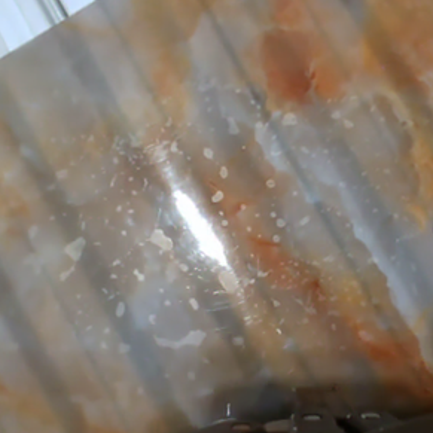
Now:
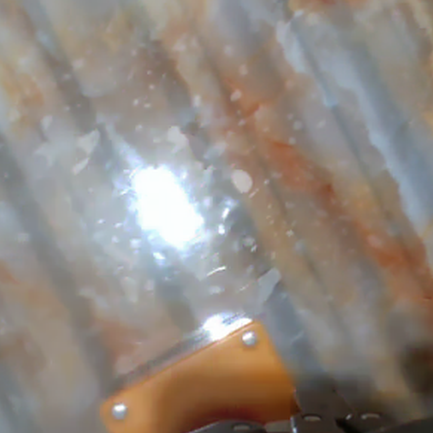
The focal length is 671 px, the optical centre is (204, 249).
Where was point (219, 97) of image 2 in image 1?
[201, 199]
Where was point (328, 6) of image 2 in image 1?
[305, 105]
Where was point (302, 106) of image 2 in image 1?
[285, 203]
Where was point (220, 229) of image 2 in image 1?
[209, 330]
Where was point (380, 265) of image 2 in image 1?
[371, 361]
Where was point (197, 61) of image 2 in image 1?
[178, 164]
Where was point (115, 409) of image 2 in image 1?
out of view
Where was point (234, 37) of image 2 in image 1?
[214, 139]
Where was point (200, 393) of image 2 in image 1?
out of view
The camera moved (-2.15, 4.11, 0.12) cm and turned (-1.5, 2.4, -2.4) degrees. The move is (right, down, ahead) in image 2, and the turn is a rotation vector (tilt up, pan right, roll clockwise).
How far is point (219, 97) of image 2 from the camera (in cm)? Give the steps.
In image 1: (201, 199)
Lens distortion: small
Without the rotation = (201, 199) rotated by (1.5, -2.4, 2.4) degrees = (175, 181)
Shift in y = 181 − 97 = 84 px
Pixels from centre = 181 − 249 = -68 px
Depth = (focal length × move down − pixels from centre × move ahead) ÷ shift = (671 × 4.11 − (-68) × 0.12) ÷ 84 = (2757.81 − (-8.16)) ÷ 84 = 2765.97 ÷ 84 = 32.9 cm
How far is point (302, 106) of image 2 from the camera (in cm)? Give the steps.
In image 1: (285, 203)
Lens distortion: small
Without the rotation = (285, 203) rotated by (1.5, -2.4, 2.4) degrees = (259, 188)
Shift in y = 188 − 106 = 82 px
Pixels from centre = 188 − 249 = -61 px
Depth = (focal length × move down − pixels from centre × move ahead) ÷ shift = (671 × 4.11 − (-61) × 0.12) ÷ 82 = (2757.81 − (-7.32)) ÷ 82 = 2765.13 ÷ 82 = 33.7 cm
